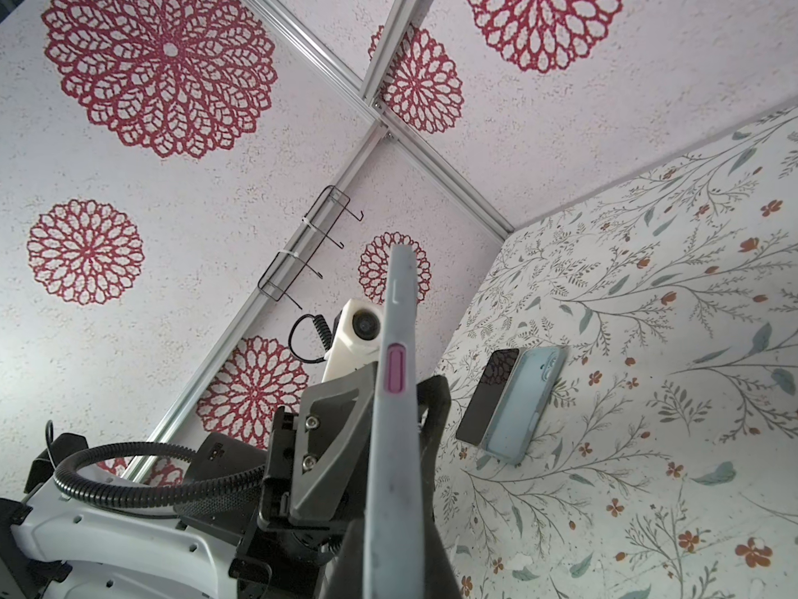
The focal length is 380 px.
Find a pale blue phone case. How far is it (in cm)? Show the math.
Position in the image: (538, 368)
Opposite edges: (499, 458), (546, 346)
Span in pixels = √((546 − 499)² + (458 − 346)²) = 121 px
Actual span ≈ 15.2 cm
Distance from the camera = focal length × actual span ÷ span in pixels = 380 × 15.2 ÷ 121 = 47.7 cm
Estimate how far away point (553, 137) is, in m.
0.647
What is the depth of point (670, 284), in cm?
39.7
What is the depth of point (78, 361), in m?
0.636
